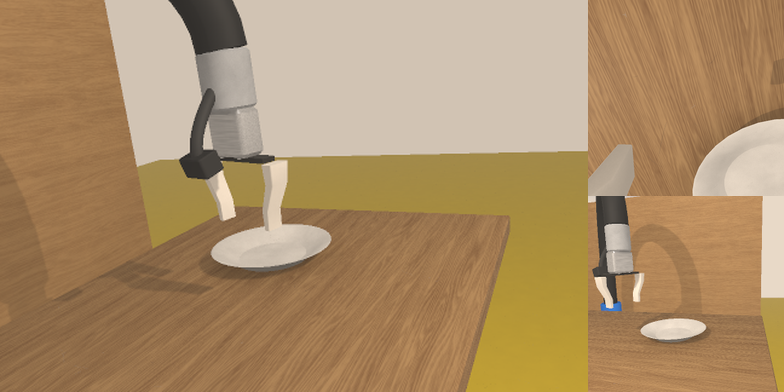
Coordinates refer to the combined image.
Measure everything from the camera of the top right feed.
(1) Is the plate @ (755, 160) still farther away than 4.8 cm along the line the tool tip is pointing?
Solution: Yep
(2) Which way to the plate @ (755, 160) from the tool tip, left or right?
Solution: Right
